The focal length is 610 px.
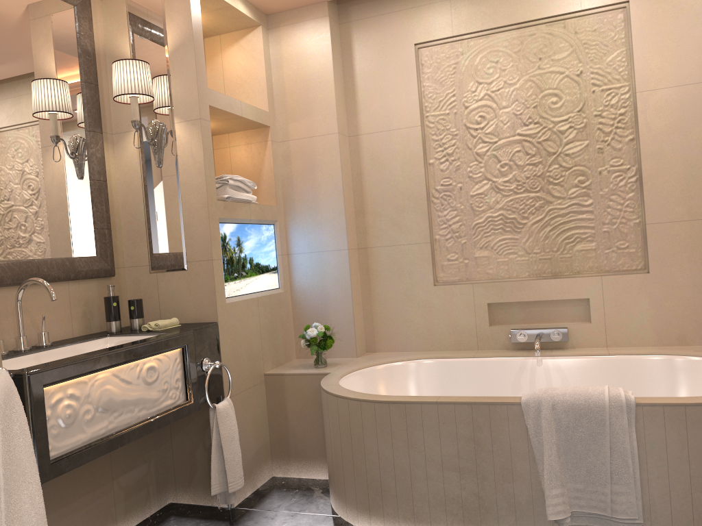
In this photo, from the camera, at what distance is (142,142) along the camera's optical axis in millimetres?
2849

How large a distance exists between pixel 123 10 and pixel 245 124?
79 cm

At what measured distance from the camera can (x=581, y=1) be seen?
9.88 feet

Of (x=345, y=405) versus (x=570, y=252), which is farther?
(x=570, y=252)

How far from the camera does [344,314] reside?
336 cm

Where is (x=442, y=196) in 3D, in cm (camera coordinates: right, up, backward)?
(50, 36, -332)

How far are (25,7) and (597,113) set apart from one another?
2.63 meters

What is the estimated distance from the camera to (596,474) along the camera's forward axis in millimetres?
2050

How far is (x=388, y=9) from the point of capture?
11.0ft

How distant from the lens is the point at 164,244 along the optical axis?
2.83m

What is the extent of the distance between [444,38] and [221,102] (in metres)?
1.25

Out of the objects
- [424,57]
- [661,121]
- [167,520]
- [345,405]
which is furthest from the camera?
[424,57]

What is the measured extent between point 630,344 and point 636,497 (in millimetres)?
1157

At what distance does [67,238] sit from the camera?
2581 millimetres

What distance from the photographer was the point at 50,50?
2568 mm

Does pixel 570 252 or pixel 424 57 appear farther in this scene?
pixel 424 57

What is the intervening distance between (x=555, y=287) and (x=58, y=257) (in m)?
2.34

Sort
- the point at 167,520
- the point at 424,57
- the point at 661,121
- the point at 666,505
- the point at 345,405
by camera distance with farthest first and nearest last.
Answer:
the point at 424,57
the point at 661,121
the point at 167,520
the point at 345,405
the point at 666,505

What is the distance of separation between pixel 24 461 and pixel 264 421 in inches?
80.8

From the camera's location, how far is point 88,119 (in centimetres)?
273

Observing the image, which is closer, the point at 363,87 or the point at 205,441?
the point at 205,441

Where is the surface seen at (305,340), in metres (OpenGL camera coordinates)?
(-0.24, -0.40, -3.14)

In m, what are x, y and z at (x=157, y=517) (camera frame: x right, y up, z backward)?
(-0.87, -1.14, -2.73)
